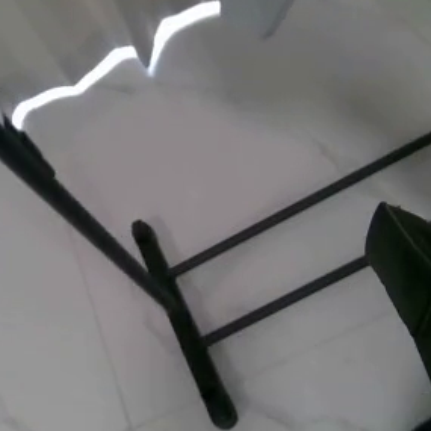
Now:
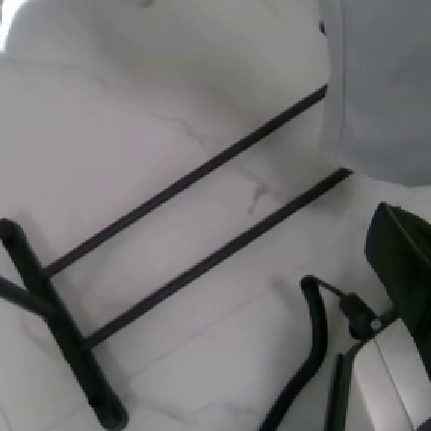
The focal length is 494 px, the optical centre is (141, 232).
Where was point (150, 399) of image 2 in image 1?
[262, 403]
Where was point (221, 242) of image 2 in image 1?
[348, 259]
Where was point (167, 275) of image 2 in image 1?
[289, 286]
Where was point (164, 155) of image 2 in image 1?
[295, 172]
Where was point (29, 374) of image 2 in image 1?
[148, 363]
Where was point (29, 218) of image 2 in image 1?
[161, 223]
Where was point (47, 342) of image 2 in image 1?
[168, 337]
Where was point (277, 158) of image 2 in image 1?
[416, 179]
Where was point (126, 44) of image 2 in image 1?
[266, 70]
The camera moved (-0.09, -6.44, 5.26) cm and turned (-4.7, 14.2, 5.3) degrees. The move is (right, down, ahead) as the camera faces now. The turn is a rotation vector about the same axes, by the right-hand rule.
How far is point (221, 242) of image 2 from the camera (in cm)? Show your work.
Same point in image 1: (348, 259)
Lens distortion: small
Without the rotation = (348, 259) rotated by (4.7, -14.2, -5.3) degrees = (215, 205)
Shift in y = 205 - 242 = -37 px
Pixels from centre = 205 - 232 = -27 px
Depth = (focal length * move down - pixels from centre * move ahead) / shift = (494 * (-6.44) - (-27) * 5.26) / (-37) = (-3181.36 - (-142.02)) / (-37) = -3039.34 / (-37) = 82.1 cm
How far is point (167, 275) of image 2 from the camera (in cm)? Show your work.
Same point in image 1: (289, 286)
Lens distortion: small
Without the rotation = (289, 286) rotated by (4.7, -14.2, -5.3) degrees = (164, 236)
Shift in y = 236 - 275 = -39 px
Pixels from centre = 236 - 232 = 4 px
Depth = (focal length * move down - pixels from centre * move ahead) / shift = (494 * (-6.44) - 4 * 5.26) / (-39) = (-3181.36 - 21.04) / (-39) = -3202.4 / (-39) = 82.1 cm
